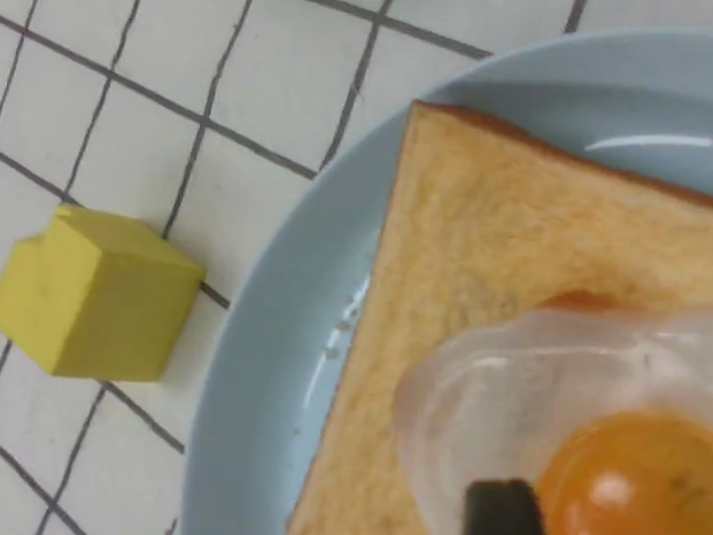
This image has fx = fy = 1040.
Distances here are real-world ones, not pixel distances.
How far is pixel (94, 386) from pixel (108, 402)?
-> 8 millimeters
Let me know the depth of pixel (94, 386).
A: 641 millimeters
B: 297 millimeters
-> B
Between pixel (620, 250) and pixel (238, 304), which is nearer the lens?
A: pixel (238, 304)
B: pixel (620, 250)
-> B
